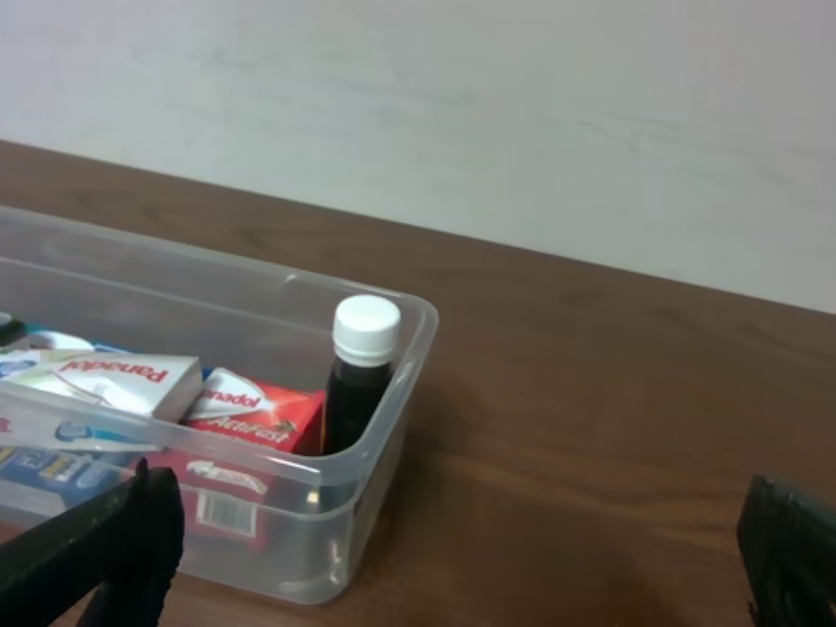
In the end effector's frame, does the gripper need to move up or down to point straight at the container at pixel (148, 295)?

Shift down.

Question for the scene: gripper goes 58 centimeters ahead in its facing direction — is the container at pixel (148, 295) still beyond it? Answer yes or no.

no

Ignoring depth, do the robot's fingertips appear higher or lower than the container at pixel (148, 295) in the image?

The robot's fingertips are lower in the image.

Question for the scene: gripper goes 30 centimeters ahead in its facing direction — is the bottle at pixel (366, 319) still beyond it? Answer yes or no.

no

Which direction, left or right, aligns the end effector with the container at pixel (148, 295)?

Left, no doubt.

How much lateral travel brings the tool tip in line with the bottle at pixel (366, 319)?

4.2 centimeters left, roughly.

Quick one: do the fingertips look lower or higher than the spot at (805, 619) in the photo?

The fingertips are higher in the photo.

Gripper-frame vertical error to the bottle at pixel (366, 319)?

It's 3.6 centimeters down.

